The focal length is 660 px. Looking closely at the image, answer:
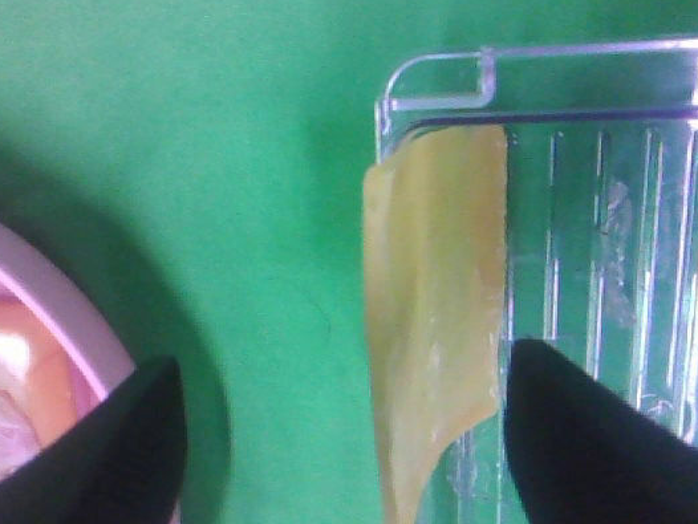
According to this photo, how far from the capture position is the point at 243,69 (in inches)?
6.97

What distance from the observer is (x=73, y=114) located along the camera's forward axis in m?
0.19

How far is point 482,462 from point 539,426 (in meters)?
0.10

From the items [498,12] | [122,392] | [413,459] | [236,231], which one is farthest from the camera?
[236,231]

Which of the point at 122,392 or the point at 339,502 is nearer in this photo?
the point at 122,392

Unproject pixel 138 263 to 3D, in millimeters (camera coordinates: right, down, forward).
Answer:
(-63, 0, 199)

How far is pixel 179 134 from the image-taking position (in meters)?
0.18

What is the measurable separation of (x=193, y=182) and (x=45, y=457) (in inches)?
4.50

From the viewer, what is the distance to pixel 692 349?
18.1cm

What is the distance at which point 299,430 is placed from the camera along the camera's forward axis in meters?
0.21

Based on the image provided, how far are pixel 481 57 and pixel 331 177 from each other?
1.97 inches

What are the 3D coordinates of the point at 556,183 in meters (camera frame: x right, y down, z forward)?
(0.054, -0.020, 0.174)

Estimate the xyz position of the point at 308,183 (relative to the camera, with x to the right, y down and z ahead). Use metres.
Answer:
(-0.011, -0.022, 0.184)

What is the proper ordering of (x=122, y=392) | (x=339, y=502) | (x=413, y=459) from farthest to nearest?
1. (x=339, y=502)
2. (x=413, y=459)
3. (x=122, y=392)

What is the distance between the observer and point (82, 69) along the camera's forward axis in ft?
0.60

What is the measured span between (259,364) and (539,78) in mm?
114

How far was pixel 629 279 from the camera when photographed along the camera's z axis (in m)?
0.18

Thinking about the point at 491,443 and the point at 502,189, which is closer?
the point at 502,189

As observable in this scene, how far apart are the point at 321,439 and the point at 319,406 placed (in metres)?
0.01

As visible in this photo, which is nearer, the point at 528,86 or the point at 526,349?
the point at 526,349

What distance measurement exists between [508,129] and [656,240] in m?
0.05

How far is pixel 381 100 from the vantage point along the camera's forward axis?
173 millimetres

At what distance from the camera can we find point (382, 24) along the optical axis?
0.552ft
